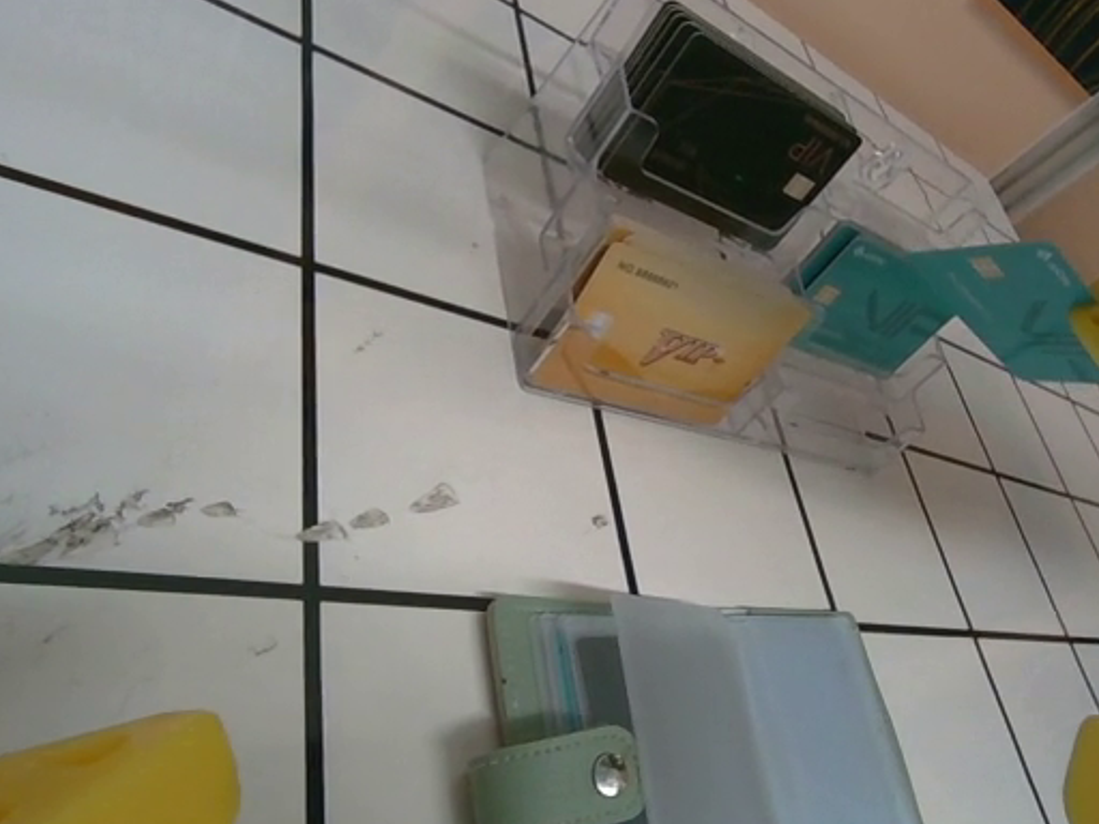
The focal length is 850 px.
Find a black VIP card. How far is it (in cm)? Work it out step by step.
Pixel: (720, 129)
Opposite edges: (668, 207), (767, 61)
Apparent span = sqrt((767 - 668)**2 + (207 - 61)**2) = 176 px
Actual span ~ 5.5 cm
Depth = focal length * actual span / apparent span = 850 * 5.5 / 176 = 26.6 cm
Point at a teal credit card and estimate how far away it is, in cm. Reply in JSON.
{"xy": [1014, 290], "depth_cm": 28.1}
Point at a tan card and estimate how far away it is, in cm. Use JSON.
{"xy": [666, 335], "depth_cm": 28.9}
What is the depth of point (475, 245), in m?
0.295
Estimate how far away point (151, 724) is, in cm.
8.6
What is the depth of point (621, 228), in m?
0.255
